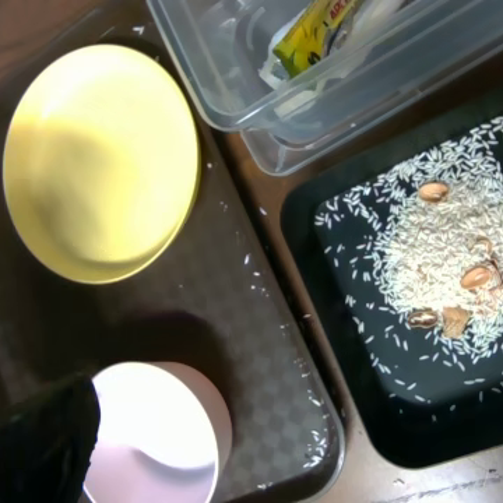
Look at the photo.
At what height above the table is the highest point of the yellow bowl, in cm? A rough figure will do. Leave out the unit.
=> 2
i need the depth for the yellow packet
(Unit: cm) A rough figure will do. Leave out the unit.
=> 27
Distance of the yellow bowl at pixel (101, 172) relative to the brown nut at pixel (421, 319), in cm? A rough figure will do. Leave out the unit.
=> 28
